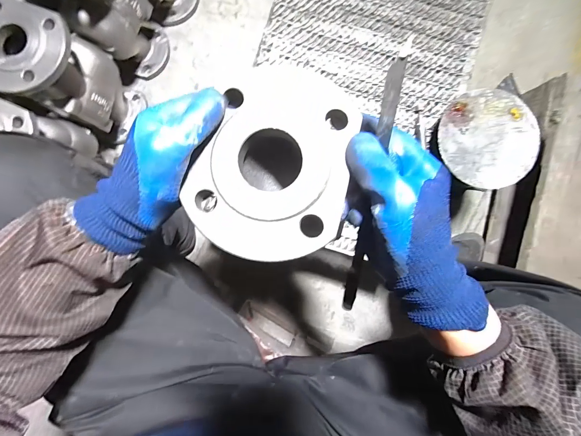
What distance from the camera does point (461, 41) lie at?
52.2cm

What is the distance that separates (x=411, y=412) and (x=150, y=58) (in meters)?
0.86

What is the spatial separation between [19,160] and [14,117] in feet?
0.96

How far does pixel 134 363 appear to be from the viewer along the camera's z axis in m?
0.29

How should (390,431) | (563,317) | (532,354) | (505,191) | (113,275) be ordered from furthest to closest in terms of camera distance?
(505,191) > (390,431) > (563,317) > (113,275) > (532,354)

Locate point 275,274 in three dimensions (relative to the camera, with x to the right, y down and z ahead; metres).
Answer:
(-0.038, 0.142, 0.716)

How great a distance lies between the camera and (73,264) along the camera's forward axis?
0.21 metres

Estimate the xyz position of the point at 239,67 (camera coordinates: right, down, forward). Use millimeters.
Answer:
(-131, -384, 725)

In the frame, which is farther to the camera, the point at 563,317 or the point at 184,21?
the point at 184,21

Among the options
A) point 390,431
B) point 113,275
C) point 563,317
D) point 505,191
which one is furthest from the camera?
point 505,191

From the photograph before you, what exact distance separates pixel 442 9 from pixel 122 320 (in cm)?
70.8

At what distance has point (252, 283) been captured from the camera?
2.364ft

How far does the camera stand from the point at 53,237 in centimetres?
20.0

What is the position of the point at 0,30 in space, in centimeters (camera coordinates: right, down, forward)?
(-45.1, -29.0, 44.2)

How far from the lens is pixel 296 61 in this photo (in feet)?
1.73

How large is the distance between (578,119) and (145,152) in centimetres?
77.3

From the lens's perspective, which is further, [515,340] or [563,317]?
[563,317]

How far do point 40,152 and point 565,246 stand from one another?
842 millimetres

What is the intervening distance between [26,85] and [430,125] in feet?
2.17

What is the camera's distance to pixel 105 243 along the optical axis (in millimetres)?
219

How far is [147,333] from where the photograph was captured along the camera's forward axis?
30.7cm

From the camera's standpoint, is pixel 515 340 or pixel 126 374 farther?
pixel 126 374

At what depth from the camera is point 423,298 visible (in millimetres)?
205
